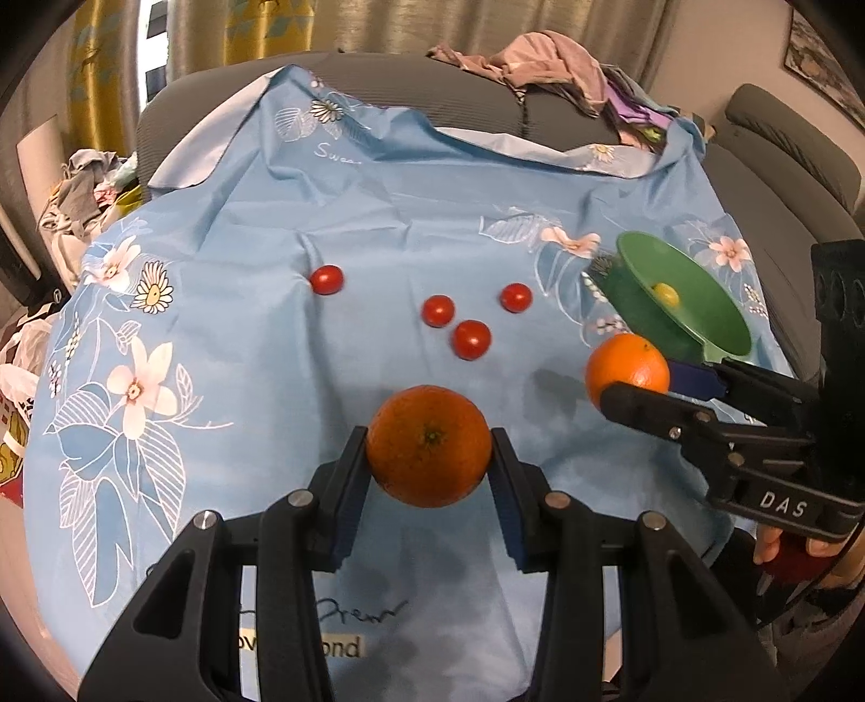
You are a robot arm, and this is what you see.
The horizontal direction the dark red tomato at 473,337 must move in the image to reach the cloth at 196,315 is left.
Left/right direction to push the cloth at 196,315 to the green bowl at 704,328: right.
